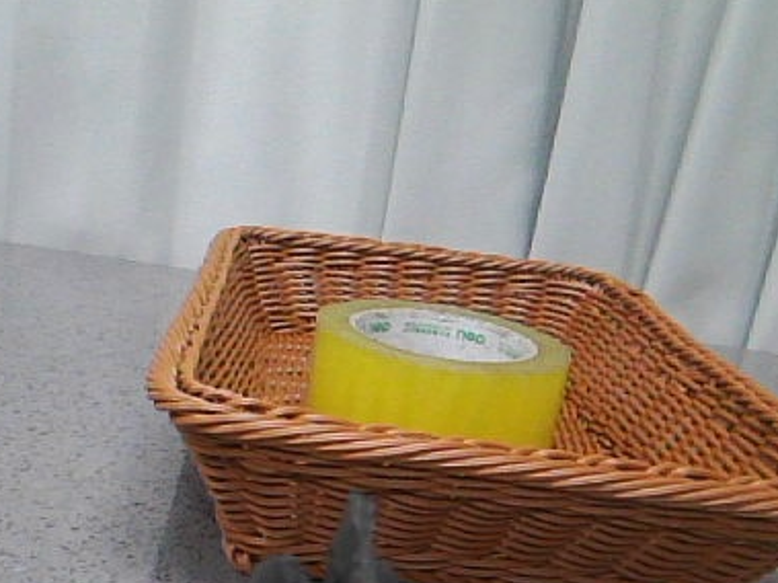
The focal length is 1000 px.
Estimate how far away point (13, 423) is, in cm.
43.9
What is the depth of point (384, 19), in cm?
71.8
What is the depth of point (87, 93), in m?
0.738
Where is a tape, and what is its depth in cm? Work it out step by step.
Pixel: (444, 370)
Endpoints: (315, 352), (565, 386)
Size in pixels = √((565 − 315)² + (386 − 352)²) = 252 px
Physical size ≈ 10.3 cm
Distance from the camera = focal length × physical size ÷ size in pixels = 1000 × 10.3 ÷ 252 = 40.9 cm
